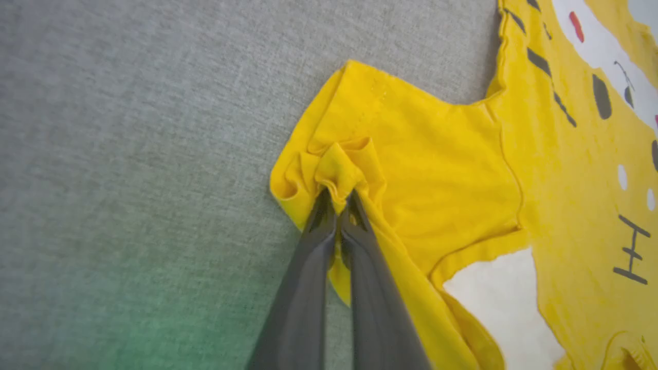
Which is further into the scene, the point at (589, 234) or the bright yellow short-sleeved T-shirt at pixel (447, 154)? The point at (589, 234) sits farther back.
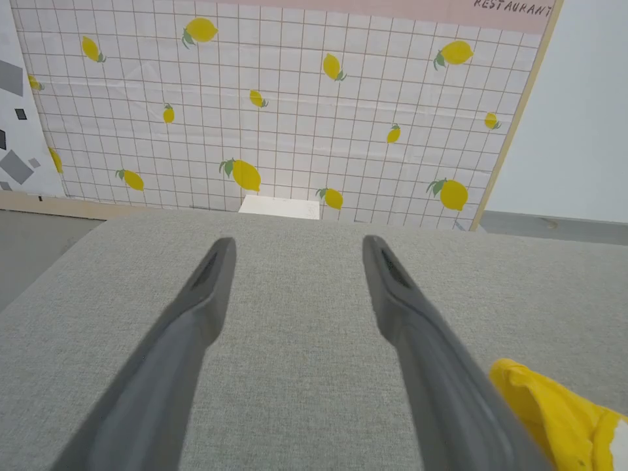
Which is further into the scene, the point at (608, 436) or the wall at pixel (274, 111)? The wall at pixel (274, 111) sits farther back.
